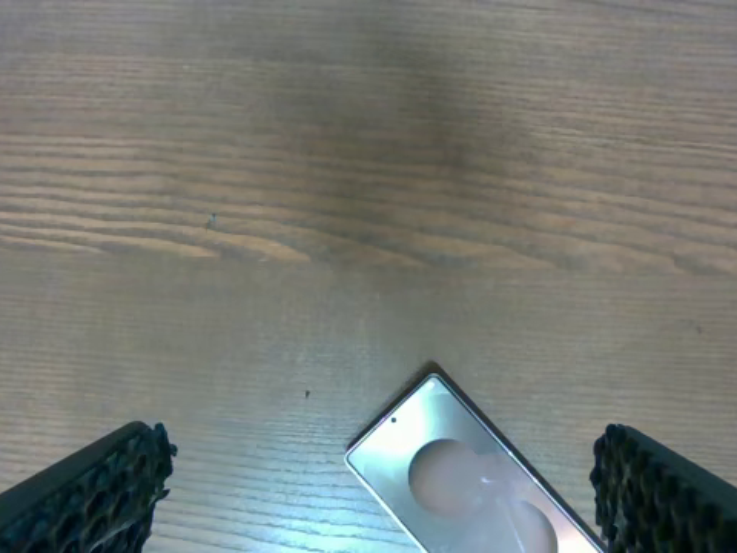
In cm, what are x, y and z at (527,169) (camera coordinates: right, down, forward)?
(10.9, -7.3, 33.7)

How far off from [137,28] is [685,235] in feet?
1.348

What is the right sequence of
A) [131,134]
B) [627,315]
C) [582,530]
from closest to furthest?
[582,530] < [627,315] < [131,134]

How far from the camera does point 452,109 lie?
1.135 ft

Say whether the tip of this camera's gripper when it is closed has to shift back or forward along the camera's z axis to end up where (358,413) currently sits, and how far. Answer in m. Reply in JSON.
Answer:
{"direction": "forward", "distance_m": 0.219}

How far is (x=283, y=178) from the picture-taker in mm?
341

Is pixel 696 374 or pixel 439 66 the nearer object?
pixel 696 374

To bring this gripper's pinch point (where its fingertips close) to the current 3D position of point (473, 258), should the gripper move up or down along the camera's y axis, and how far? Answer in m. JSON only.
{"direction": "up", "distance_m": 0.046}

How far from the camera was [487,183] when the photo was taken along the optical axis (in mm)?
337

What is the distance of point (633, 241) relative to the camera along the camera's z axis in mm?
328

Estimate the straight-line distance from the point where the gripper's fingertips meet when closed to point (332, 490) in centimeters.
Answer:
23.4

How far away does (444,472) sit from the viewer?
306mm

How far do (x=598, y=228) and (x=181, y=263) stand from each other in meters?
0.278

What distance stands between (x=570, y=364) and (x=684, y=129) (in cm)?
18.5

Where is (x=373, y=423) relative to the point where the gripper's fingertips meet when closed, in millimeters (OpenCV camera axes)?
(2, 58, 218)

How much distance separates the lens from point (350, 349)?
32.1cm

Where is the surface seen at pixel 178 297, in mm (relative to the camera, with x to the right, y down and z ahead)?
(-124, 14, 329)

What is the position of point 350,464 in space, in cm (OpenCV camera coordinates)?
(-1.1, 11.6, 30.8)

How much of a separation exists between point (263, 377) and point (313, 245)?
9.1 cm

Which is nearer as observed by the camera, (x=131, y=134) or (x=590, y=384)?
(x=590, y=384)

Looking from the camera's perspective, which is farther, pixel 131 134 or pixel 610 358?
pixel 131 134

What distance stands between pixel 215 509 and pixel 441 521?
0.138 m

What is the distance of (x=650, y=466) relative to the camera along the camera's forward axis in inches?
3.04

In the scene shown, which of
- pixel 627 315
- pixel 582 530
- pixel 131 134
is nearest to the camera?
pixel 582 530

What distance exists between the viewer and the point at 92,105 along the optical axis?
0.353 metres

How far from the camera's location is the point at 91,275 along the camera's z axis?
0.333 meters

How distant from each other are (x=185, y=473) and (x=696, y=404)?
325mm
